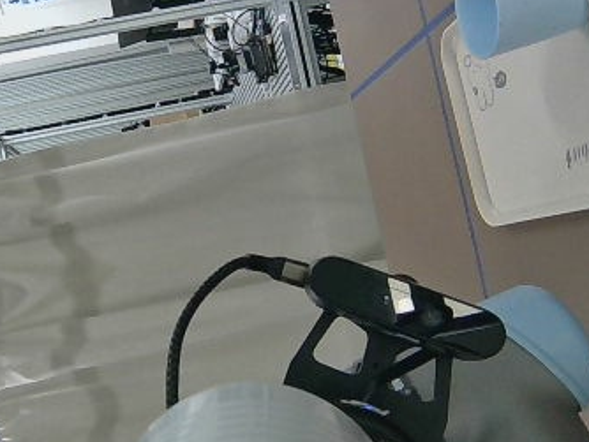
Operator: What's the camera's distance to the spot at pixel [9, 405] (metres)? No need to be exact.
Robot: Around 1.87m.
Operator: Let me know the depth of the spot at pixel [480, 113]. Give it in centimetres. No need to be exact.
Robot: Looks like 90cm.
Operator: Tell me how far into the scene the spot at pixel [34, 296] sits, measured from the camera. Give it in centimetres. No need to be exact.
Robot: The spot at pixel [34, 296] sits about 189cm away.
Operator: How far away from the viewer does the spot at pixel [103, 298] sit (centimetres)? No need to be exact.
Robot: That's 191cm.
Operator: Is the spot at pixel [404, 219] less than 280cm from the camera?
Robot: yes
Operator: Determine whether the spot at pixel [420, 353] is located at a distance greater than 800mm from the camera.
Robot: no
